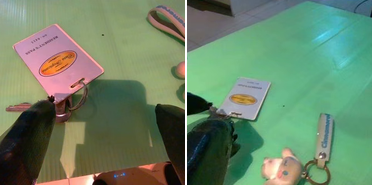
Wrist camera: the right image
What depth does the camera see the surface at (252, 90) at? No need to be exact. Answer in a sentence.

That's 32 cm.

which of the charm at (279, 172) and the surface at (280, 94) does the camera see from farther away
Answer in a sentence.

The surface at (280, 94) lies farther out.

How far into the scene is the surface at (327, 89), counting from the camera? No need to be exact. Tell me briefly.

About 32 cm.

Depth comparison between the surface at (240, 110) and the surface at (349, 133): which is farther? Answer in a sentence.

It's the surface at (240, 110).

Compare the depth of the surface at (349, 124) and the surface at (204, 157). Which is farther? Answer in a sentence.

The surface at (349, 124) is further away.

